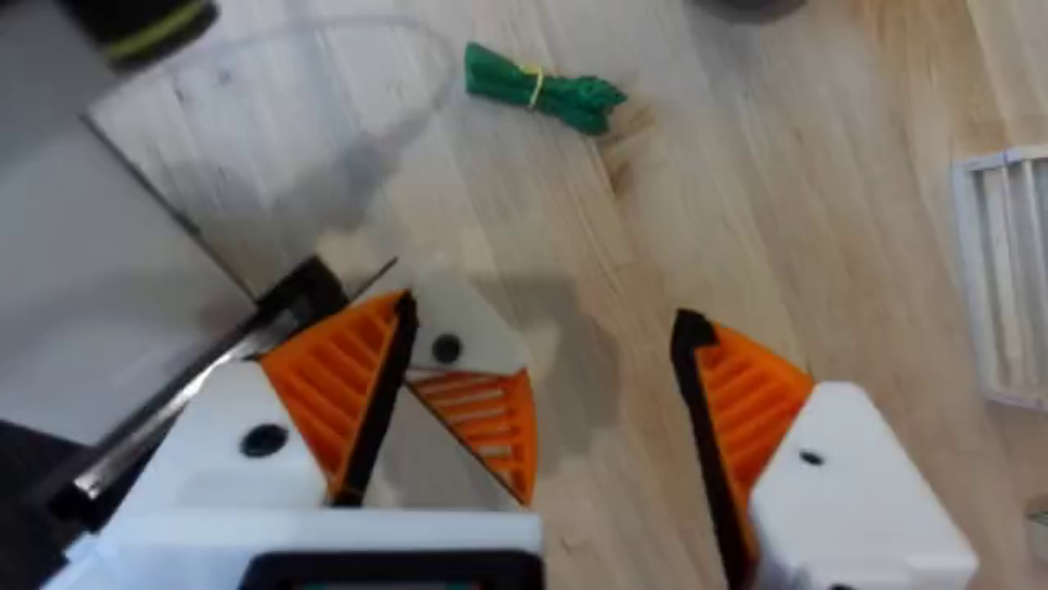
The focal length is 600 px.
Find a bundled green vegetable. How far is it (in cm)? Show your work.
Position in the image: (577, 99)
Opposite edges: (465, 61), (610, 112)
Apparent span = sqrt((610 - 465)^2 + (112 - 61)^2) = 154 px
Real span ≈ 9.5 cm
Depth = focal length * real span / apparent span = 600 * 9.5 / 154 = 37.0 cm
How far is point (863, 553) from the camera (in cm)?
9.2
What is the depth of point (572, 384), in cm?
39.4
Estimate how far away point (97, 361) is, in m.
0.14
